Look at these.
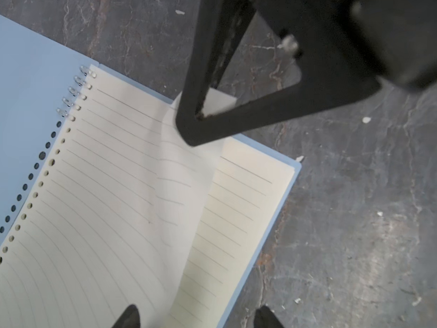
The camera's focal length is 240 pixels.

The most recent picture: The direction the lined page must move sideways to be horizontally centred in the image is right.
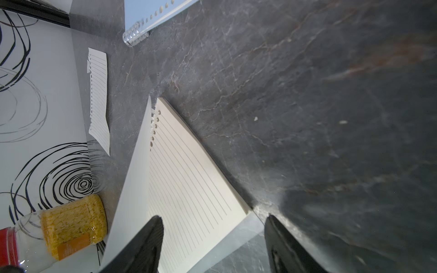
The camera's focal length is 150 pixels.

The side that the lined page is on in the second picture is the left.
